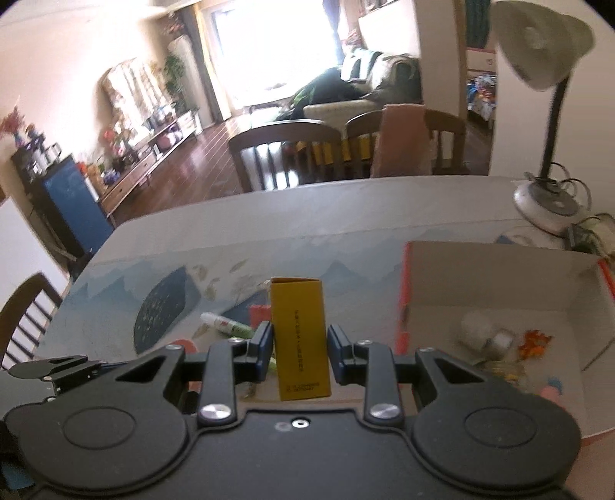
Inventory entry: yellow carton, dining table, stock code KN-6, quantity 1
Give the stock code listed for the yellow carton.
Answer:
KN-6
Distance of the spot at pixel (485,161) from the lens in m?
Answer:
2.016 m
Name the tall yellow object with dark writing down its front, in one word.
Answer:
Box
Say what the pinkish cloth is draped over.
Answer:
The pinkish cloth is draped over the back of a chair.
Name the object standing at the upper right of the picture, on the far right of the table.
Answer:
a desk lamp
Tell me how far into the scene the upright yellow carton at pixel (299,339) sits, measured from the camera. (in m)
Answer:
0.140 m
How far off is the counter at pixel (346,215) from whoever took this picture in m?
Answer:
0.523 m
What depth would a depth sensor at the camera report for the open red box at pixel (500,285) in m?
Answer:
0.291 m
